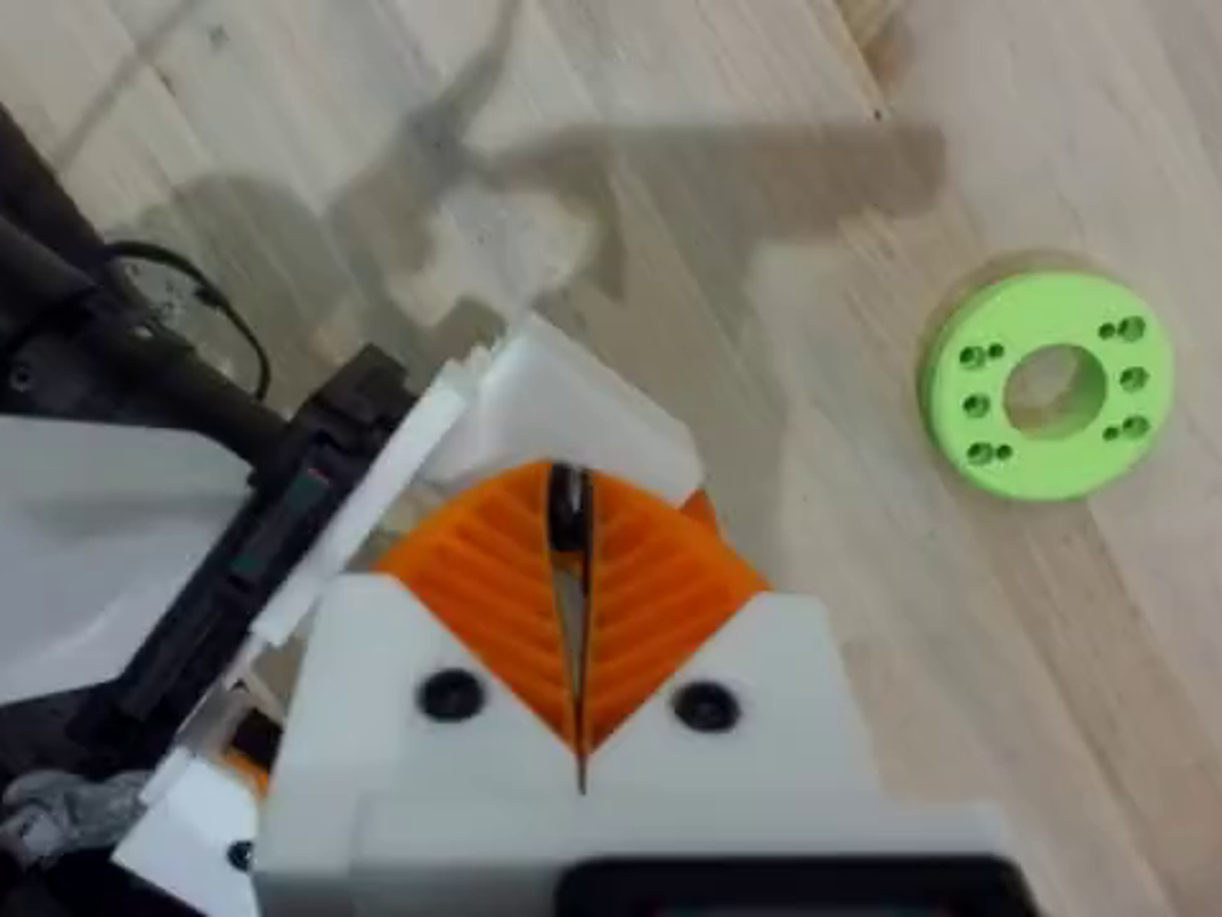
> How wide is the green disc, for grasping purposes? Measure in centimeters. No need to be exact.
9 cm
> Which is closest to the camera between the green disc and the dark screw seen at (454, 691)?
the dark screw
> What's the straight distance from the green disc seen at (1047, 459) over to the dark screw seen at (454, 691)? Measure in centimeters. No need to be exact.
30 cm
